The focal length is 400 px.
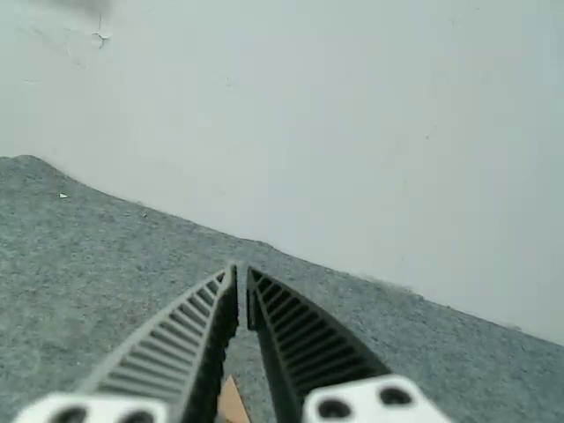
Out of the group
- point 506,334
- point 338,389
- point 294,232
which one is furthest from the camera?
point 294,232

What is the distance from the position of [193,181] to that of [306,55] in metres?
0.207

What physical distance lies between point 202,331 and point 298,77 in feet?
1.194

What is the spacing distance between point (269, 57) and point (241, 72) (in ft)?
0.110

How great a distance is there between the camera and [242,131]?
0.458 metres

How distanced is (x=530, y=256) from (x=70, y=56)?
56.4cm

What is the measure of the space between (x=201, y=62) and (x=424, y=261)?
0.342 m

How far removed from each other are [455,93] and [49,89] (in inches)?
18.01

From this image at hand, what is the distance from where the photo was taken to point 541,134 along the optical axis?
1.292ft

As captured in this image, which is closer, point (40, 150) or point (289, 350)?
point (289, 350)

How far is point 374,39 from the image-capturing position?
38.8 cm

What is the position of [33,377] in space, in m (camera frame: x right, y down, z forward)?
(-0.152, 0.106, 0.253)

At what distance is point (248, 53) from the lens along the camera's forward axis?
1.361ft

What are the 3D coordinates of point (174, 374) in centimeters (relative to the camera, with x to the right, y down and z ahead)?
(-2.1, 3.4, 8.3)

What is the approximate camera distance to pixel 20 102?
499 mm

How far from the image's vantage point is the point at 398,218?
18.43 inches

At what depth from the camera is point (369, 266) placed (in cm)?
49.7

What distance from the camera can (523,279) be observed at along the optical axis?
45.8cm

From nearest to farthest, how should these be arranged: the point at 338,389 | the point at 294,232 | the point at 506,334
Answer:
the point at 338,389, the point at 506,334, the point at 294,232

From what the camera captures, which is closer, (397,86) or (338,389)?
(338,389)

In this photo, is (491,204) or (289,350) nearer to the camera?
(289,350)

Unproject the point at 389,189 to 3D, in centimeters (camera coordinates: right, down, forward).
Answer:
(12.9, -2.2, 45.6)

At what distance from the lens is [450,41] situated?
378 mm
